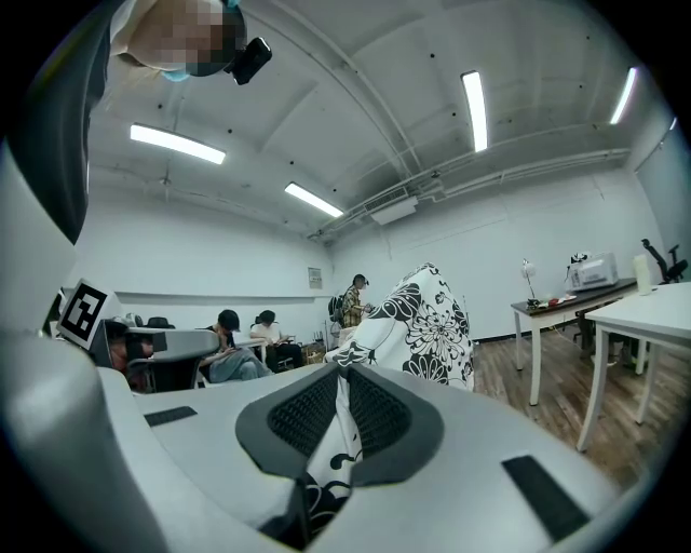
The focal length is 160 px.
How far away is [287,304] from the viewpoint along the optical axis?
3.462 m

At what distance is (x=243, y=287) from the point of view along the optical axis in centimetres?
269.3

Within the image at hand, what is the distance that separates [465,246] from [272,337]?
152.99 inches

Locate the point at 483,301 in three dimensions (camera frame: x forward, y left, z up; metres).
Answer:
(2.440, -2.551, -0.404)

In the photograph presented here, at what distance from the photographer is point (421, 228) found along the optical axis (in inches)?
128.26

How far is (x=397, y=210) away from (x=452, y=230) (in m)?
1.205

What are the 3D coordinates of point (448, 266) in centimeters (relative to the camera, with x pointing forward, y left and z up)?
(289.0, -206.1, 27.2)

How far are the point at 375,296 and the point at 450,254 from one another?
75.83 inches

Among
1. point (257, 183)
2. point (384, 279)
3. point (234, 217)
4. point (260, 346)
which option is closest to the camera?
point (260, 346)

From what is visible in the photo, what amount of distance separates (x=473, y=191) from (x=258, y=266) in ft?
15.196

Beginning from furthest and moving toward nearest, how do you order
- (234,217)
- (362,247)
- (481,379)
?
(362,247)
(234,217)
(481,379)

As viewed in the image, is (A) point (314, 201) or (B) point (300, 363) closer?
(B) point (300, 363)

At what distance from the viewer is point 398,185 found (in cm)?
249.6

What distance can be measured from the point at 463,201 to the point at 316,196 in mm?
2915

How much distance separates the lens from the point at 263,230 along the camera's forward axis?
127.10 inches

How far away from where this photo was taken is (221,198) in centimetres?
225.7

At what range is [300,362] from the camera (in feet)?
7.223

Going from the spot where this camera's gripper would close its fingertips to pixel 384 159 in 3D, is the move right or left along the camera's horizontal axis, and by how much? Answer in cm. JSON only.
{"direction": "right", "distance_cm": 74.2}

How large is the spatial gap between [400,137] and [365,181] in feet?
3.631

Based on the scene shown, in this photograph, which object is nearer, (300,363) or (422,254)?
(300,363)

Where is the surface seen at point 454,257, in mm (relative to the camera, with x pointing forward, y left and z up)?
(2831, -2156, 441)

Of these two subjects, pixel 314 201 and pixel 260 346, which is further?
pixel 314 201

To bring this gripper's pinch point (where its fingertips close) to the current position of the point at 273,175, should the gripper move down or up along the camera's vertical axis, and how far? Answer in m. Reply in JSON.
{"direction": "up", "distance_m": 1.881}

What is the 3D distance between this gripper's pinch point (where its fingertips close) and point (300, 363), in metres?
2.483

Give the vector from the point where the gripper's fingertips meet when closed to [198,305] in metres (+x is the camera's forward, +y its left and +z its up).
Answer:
(1.973, 2.365, -0.355)

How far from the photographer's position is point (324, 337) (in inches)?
153.85

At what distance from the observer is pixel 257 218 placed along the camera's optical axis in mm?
3083
